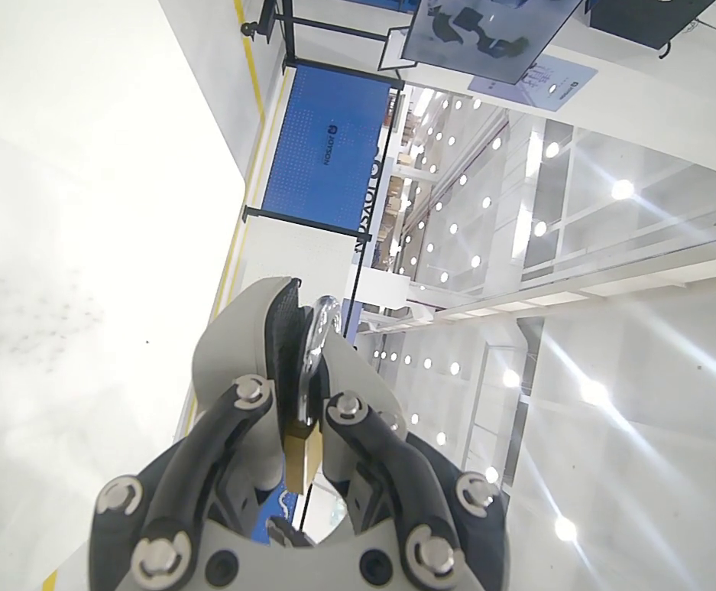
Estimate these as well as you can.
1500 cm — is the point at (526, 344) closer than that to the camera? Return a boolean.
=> true
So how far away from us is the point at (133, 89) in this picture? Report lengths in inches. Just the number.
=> 11.8
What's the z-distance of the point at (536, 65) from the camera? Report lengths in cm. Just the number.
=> 305.5
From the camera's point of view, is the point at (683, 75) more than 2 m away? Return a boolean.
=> true
